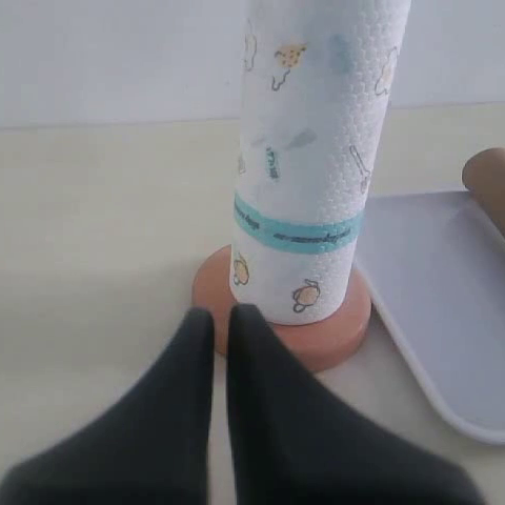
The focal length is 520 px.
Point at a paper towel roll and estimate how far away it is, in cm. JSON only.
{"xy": [320, 58], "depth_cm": 22.7}
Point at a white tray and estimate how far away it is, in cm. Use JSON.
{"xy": [471, 323], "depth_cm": 38.1}
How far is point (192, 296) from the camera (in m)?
0.400
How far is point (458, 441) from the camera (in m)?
0.304
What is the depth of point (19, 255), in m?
0.443
